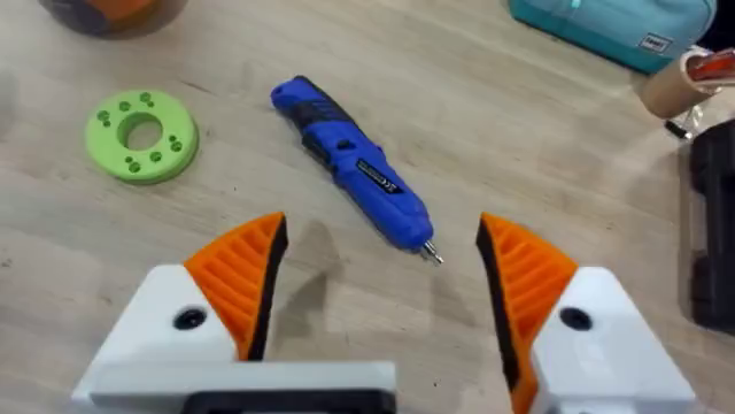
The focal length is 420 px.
(1) How far from the camera would you say the screwdriver is?
Solution: 31.3 centimetres
(2) Give me the range from the camera to the spot at pixel (463, 119).
Solution: 38.2 centimetres
(3) For this image, determine the depth of the spot at pixel (57, 237).
Solution: 30.4 centimetres
